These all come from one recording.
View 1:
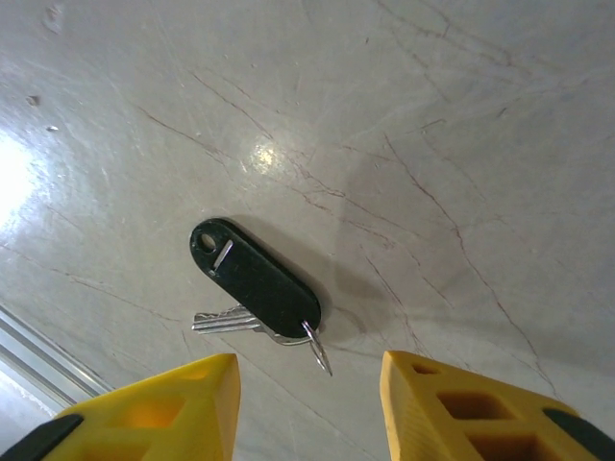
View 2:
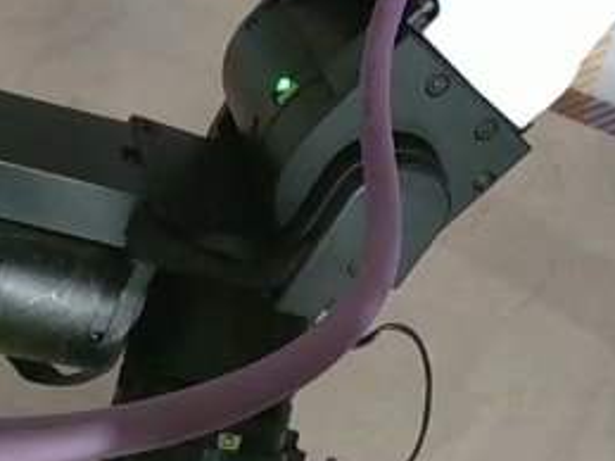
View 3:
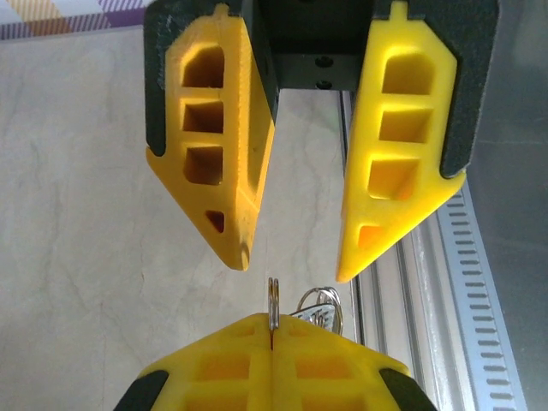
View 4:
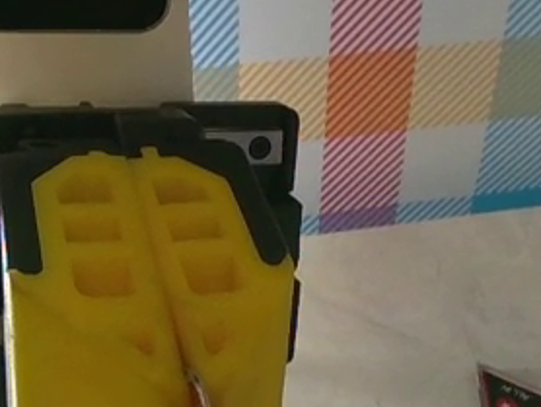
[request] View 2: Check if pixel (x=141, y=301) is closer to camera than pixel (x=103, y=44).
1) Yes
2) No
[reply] 1
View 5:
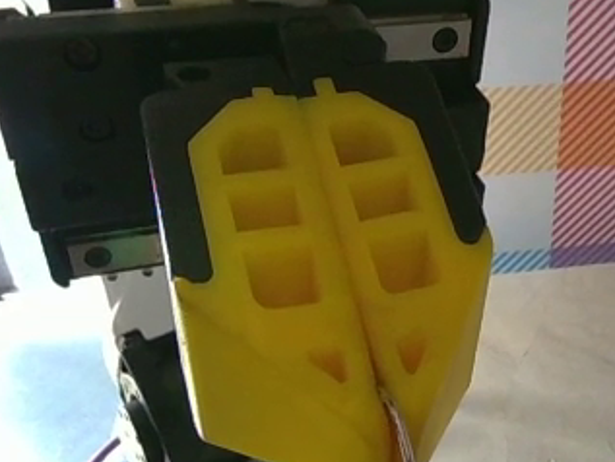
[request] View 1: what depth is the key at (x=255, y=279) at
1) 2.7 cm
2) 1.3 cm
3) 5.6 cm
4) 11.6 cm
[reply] 4
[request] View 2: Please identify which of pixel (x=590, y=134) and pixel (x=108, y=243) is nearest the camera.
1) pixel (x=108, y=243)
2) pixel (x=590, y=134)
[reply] 1
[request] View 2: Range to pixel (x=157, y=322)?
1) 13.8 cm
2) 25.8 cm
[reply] 2
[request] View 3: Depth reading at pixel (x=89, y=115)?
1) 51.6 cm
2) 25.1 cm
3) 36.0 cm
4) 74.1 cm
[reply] 1
